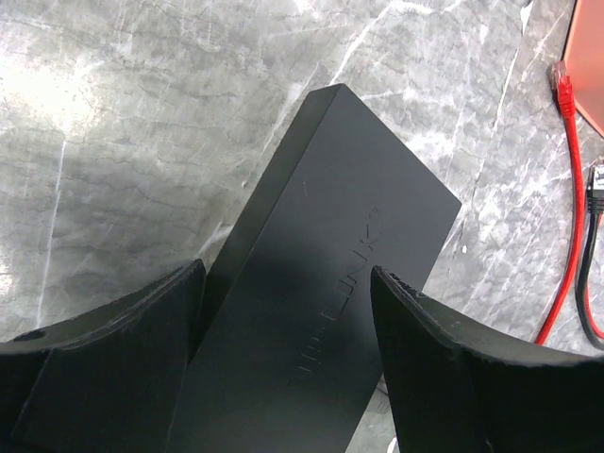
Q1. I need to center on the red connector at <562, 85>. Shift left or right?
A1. My answer: right.

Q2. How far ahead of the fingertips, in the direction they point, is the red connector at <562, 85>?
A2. Around 0.175 m forward.

